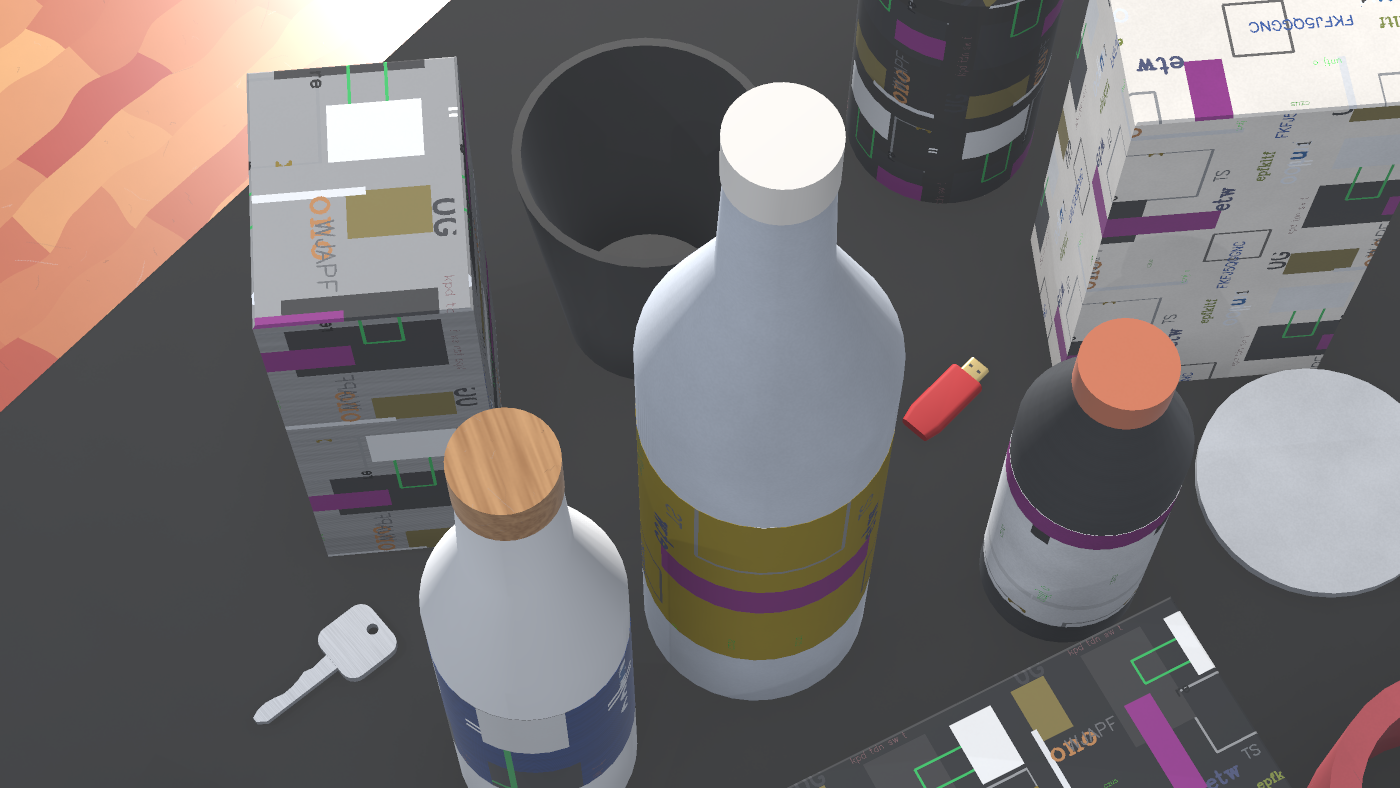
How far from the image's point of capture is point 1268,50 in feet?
2.518

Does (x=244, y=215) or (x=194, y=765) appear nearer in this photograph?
(x=194, y=765)

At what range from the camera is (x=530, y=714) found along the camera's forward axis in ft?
2.428

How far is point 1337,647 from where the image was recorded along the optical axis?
87.7 centimetres

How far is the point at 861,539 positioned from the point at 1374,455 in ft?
0.746

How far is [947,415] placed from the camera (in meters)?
0.909

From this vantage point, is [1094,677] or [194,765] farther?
[194,765]

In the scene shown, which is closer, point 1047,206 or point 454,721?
point 454,721

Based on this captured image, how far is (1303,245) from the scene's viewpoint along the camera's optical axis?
835 mm

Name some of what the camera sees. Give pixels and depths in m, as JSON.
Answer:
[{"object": "box", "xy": [370, 289], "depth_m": 0.740}, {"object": "plug", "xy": [945, 399], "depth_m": 0.911}]

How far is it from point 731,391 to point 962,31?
8.45 inches

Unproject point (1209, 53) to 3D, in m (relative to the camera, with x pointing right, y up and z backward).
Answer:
(0.152, 0.102, -0.767)

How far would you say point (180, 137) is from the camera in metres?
1.740

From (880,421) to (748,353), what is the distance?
0.053 m

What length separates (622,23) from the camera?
986 millimetres

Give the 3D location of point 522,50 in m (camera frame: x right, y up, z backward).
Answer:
(-0.068, 0.131, -0.981)

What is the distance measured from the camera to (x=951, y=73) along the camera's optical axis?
86.8 centimetres

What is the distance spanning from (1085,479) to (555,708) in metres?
0.173
